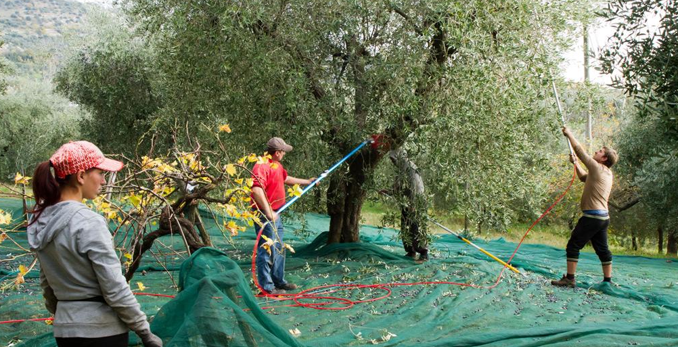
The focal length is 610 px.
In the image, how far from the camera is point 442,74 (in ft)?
27.0

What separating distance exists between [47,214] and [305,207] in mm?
7693

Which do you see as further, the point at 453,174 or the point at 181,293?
the point at 453,174

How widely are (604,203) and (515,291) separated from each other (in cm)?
175

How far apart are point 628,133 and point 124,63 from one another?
1307 cm

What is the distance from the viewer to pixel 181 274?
452cm

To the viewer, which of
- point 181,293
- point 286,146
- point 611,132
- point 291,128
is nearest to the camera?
point 181,293

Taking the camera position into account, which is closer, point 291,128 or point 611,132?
point 291,128

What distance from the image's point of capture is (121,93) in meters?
16.4

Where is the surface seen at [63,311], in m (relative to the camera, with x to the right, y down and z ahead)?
(-1.30, 0.65, 2.93)

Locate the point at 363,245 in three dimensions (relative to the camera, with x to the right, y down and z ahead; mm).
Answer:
(423, 1221, 10430)

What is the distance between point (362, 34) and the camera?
884 cm

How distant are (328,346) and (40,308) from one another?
3312mm

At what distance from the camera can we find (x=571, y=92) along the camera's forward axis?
881 cm

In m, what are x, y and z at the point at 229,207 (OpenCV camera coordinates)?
(-0.81, 0.25, 4.52)

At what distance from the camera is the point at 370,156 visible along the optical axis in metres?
9.73

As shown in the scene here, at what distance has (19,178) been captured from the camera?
178 inches

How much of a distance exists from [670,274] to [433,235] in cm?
396

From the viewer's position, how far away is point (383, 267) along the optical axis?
9.50 m

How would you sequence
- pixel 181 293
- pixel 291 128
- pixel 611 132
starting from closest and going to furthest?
pixel 181 293
pixel 291 128
pixel 611 132

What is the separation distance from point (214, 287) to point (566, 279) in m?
6.01

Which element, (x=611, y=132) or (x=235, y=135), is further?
(x=611, y=132)

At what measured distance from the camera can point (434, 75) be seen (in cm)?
834
